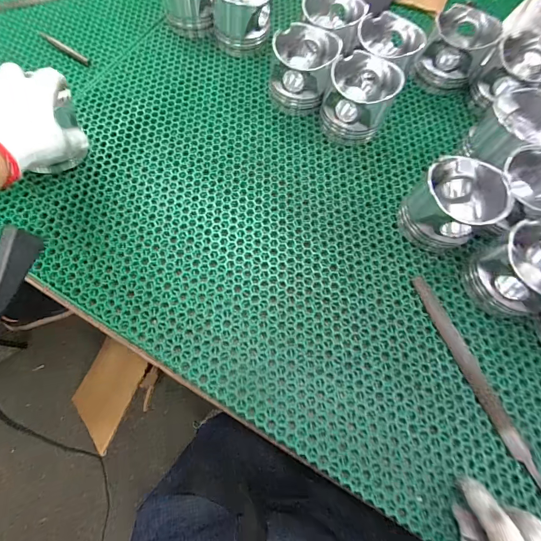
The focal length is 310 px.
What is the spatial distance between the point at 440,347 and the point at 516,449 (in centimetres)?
11.3

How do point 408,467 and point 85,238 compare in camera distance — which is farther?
point 85,238

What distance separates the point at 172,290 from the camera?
0.352 meters

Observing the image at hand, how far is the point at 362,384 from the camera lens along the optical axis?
1.099ft

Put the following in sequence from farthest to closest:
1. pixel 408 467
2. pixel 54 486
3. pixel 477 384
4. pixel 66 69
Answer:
pixel 54 486 → pixel 66 69 → pixel 477 384 → pixel 408 467

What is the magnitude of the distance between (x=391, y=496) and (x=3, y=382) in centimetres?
105.8

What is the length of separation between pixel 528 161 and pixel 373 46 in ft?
0.794

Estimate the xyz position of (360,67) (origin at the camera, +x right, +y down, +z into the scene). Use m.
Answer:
(0.115, -0.264, 0.422)

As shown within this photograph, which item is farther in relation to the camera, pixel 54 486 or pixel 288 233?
pixel 54 486

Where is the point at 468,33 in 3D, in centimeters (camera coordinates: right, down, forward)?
(27.3, -32.9, 46.4)

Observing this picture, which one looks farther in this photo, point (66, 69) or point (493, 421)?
point (66, 69)

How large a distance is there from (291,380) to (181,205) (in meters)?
0.251

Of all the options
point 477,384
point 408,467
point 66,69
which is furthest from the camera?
point 66,69

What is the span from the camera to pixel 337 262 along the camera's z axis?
384 millimetres

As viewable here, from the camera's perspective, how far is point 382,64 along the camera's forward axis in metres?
0.416

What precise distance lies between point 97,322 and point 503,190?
46.6 centimetres

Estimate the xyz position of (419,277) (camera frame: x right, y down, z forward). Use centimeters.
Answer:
(17.6, 0.9, 38.7)

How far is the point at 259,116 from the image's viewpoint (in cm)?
45.8

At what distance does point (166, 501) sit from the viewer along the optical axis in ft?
1.479

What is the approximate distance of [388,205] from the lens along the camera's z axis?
1.379 ft

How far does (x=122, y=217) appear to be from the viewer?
378 millimetres

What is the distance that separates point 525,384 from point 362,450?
19.2cm

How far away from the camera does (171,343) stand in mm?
330
